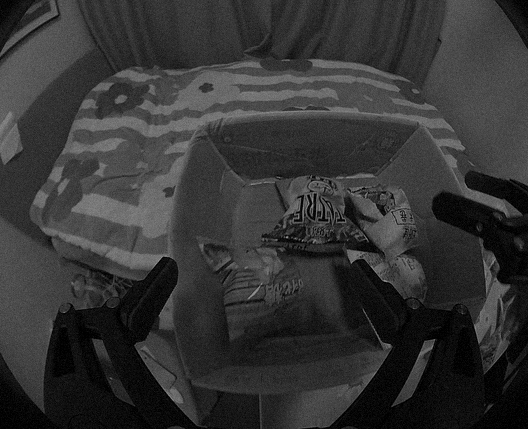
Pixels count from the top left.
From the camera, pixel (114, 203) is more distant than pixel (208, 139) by 0.246 meters.
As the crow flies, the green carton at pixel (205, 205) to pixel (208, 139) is 0.075 meters.
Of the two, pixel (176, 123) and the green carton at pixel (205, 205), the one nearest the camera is the green carton at pixel (205, 205).
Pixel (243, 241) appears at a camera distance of 0.270 meters.
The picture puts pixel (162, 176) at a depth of 0.547 meters.
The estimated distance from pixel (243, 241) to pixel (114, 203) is 0.445 meters.
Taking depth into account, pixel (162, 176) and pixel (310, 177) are 0.477 meters apart.
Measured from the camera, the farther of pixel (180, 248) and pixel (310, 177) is pixel (310, 177).
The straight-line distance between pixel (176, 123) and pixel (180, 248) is 0.697 meters.
